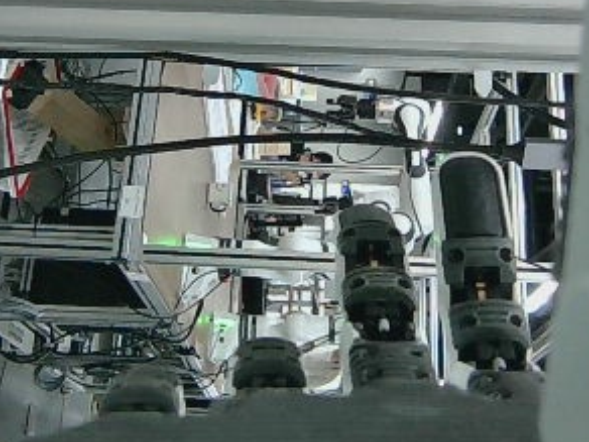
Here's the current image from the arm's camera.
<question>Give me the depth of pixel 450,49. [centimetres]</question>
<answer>43.1 centimetres.</answer>
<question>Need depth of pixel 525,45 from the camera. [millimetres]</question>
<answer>428 millimetres.</answer>
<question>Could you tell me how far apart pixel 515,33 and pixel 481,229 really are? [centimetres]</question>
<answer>22.4 centimetres.</answer>
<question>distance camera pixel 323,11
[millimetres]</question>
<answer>434 millimetres.</answer>
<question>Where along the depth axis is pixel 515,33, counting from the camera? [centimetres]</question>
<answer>42.8 centimetres.</answer>
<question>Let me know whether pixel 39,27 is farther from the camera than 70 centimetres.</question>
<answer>No.</answer>
